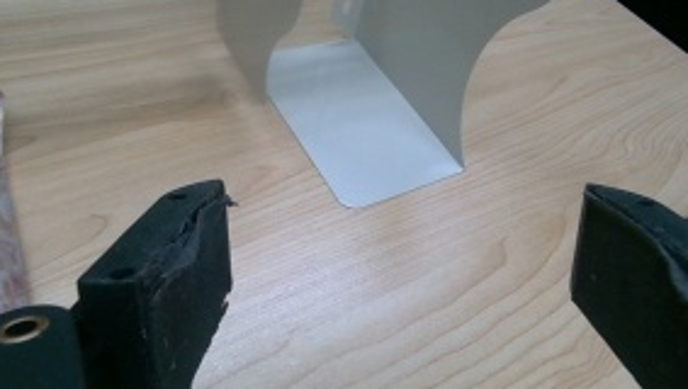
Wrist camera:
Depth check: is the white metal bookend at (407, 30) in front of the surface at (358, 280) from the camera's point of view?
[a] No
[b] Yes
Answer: [a]
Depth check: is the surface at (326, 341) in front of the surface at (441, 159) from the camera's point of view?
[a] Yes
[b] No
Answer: [a]
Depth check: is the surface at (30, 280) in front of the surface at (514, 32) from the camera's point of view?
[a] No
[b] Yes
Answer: [b]
